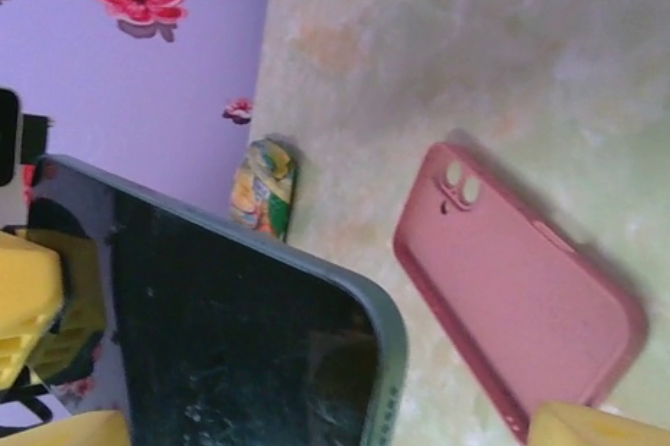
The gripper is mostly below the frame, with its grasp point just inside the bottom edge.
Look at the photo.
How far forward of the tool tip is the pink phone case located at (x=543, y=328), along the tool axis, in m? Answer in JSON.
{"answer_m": 0.120}
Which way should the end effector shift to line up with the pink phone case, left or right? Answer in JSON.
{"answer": "right"}
